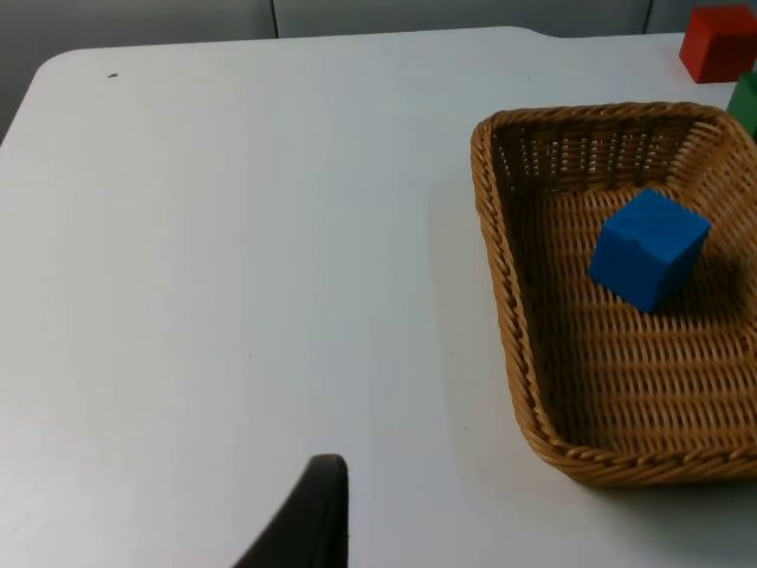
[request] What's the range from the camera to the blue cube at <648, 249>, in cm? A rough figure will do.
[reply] About 46 cm.
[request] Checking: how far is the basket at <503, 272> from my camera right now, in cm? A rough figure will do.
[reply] About 45 cm.
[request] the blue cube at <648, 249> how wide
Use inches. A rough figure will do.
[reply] About 3 in.
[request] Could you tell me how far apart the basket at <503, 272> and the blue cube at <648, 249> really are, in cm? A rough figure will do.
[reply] About 9 cm.
